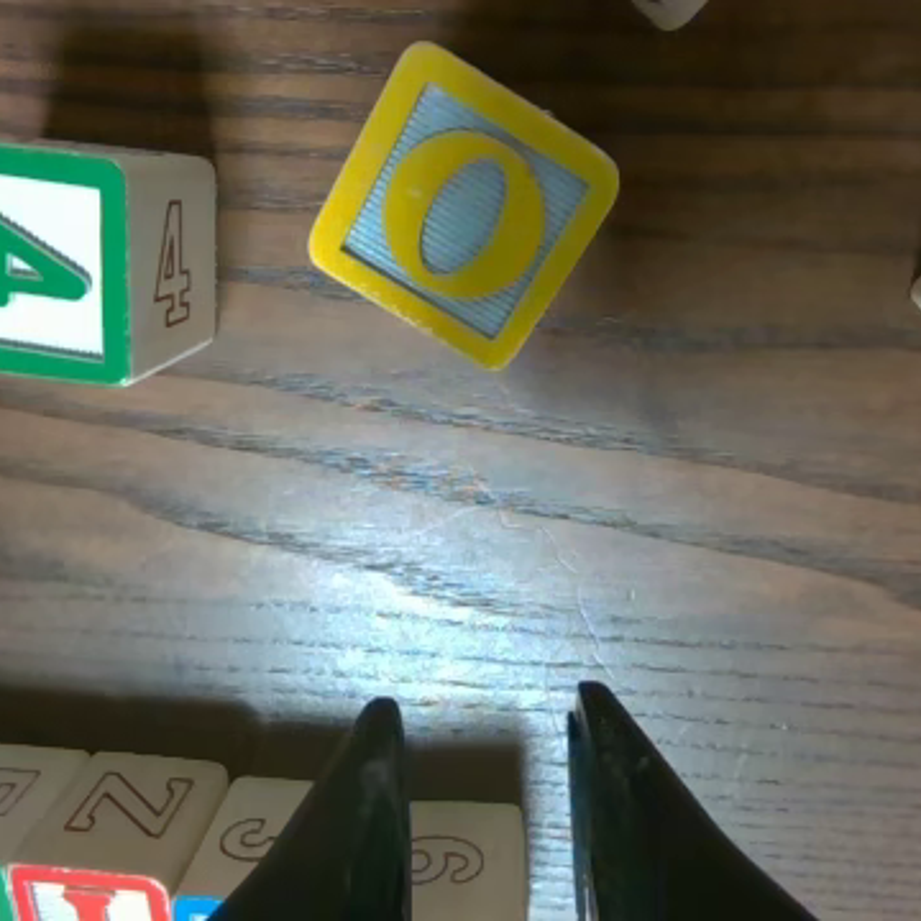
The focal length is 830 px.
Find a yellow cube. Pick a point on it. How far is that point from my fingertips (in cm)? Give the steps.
Where the fingertips would meet: at (463, 761), depth ≈ 9.5 cm
Yellow cube: at (469, 200), depth ≈ 9.9 cm
Forward = object depth - fingertip depth = 9.9 - 9.5 = 0.4 cm
Right of the fingertips ≈ 0.1 cm
Down from the fingertips ≈ -6.5 cm
Distance = √(forward² + right² + down²) = √(0.4² + 0.1² + (-6.5)²) = 6.5 cm
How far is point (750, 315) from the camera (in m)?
0.13
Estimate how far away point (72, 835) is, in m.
0.15
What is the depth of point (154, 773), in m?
0.17
